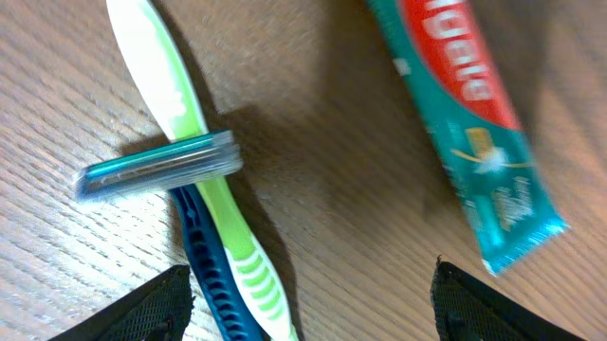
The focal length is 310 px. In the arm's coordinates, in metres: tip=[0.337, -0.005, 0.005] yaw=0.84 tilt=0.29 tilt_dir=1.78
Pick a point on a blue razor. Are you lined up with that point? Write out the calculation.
Blue razor: at (156, 169)
Where the gripper would land: (294, 254)
Error right in the picture ≈ -0.041 m
Error up in the picture ≈ 0.035 m
Picture right, in the arm's axes = (cos(yaw), sin(yaw)) = (cos(0.84), sin(0.84)) = (0.667, 0.745)
Picture up, in the arm's axes = (-sin(yaw), cos(yaw)) = (-0.745, 0.667)
Move = error right × picture right + error up × picture up = -0.041 × (0.667, 0.745) + 0.035 × (-0.745, 0.667) = (-0.053, -0.007) m
New position = tip + move = (0.337, -0.005) + (-0.053, -0.007) = (0.284, -0.012) m
Distance to move = √((-0.053)² + (-0.007)²) = 0.053 m
Lined up (within 0.02 m)? 0.053 ≥ 0.02, so no
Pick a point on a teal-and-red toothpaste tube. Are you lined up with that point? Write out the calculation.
Teal-and-red toothpaste tube: at (469, 123)
Where the gripper would land: (294, 254)
Error right in the picture ≈ 0.051 m
Error up in the picture ≈ 0.047 m
Picture right, in the arm's axes = (cos(yaw), sin(yaw)) = (cos(0.84), sin(0.84)) = (0.667, 0.745)
Picture up, in the arm's axes = (-sin(yaw), cos(yaw)) = (-0.745, 0.667)
Move = error right × picture right + error up × picture up = 0.051 × (0.667, 0.745) + 0.047 × (-0.745, 0.667) = (-0.001, 0.069) m
New position = tip + move = (0.337, -0.005) + (-0.001, 0.069) = (0.336, 0.064) m
Distance to move = √((-0.001)² + 0.069²) = 0.069 m
Lined up (within 0.02 m)? 0.069 ≥ 0.02, so no
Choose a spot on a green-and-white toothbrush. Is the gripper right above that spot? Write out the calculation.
Green-and-white toothbrush: at (224, 210)
Where the gripper would land: (294, 254)
Error right in the picture ≈ -0.022 m
Error up in the picture ≈ 0.022 m
Picture right, in the arm's axes = (cos(yaw), sin(yaw)) = (cos(0.84), sin(0.84)) = (0.667, 0.745)
Picture up, in the arm's axes = (-sin(yaw), cos(yaw)) = (-0.745, 0.667)
Move = error right × picture right + error up × picture up = -0.022 × (0.667, 0.745) + 0.022 × (-0.745, 0.667) = (-0.031, -0.002) m
New position = tip + move = (0.337, -0.005) + (-0.031, -0.002) = (0.306, -0.007) m
Distance to move = √((-0.031)² + (-0.002)²) = 0.031 m
Lined up (within 0.02 m)? 0.031 ≥ 0.02, so no
